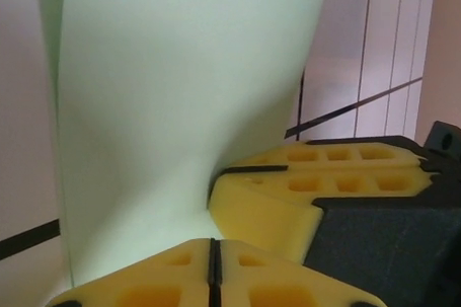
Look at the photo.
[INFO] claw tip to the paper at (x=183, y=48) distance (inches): 2
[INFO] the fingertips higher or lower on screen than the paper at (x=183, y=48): lower
